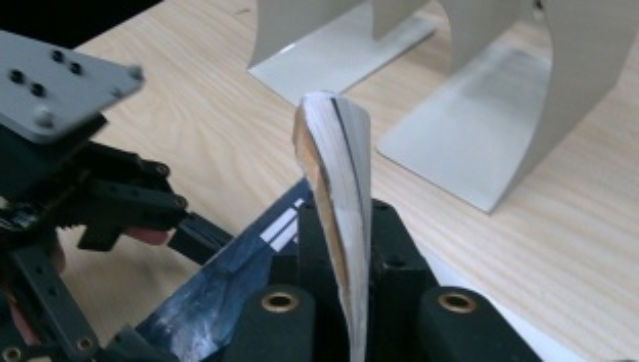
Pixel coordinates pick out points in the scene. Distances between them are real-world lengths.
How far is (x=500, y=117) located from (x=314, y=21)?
0.183 meters

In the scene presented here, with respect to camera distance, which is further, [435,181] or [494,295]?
[435,181]

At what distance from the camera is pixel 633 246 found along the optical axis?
0.218m

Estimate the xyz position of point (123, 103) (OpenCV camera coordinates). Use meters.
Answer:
(-0.166, -0.066, 0.374)

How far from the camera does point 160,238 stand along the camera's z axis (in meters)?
0.234

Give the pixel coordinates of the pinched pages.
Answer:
(334, 152)

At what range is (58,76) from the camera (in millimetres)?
163

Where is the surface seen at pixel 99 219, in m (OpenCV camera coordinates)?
(-0.106, 0.019, 0.208)

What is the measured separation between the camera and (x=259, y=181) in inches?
11.32

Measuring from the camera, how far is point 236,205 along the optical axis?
10.89 inches

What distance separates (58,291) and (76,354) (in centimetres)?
2.7

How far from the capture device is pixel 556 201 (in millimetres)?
242

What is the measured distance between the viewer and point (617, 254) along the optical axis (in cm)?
21.6

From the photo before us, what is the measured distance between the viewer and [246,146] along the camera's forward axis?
0.312 m

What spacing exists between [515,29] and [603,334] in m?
0.241

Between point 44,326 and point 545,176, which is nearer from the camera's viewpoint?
point 44,326

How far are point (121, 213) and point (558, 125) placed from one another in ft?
0.761
